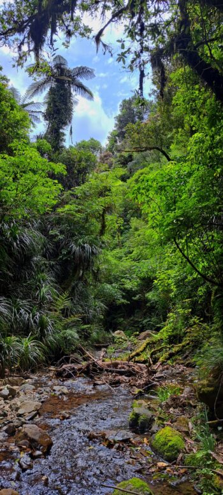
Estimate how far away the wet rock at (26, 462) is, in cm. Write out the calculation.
Edge pixels: (23, 453), (29, 469)
Real span ≈ 17.1 cm
Span in pixels = √((29 - 23)² + (469 - 453)²) = 17 px
Focal length ≈ 290 px
Distance = focal length × real span / span in pixels = 290 × 17.1 / 17 = 291.7 cm
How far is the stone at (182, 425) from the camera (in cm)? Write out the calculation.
Edge pixels: (181, 416), (181, 432)
Real span ≈ 20.4 cm
Span in pixels = 432 - 416 = 16 px
Distance = focal length × real span / span in pixels = 290 × 20.4 / 16 = 369.8 cm
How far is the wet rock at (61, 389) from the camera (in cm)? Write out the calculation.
Edge pixels: (52, 389), (68, 390)
Real span ≈ 29.1 cm
Span in pixels = √((68 - 52)² + (390 - 389)²) = 16 px
Distance = focal length × real span / span in pixels = 290 × 29.1 / 16 = 527.4 cm
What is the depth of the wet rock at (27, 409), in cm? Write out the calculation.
Edge pixels: (16, 412), (41, 403)
Real span ≈ 39.4 cm
Span in pixels = √((41 - 16)² + (412 - 403)²) = 27 px
Distance = focal length × real span / span in pixels = 290 × 39.4 / 27 = 423.2 cm
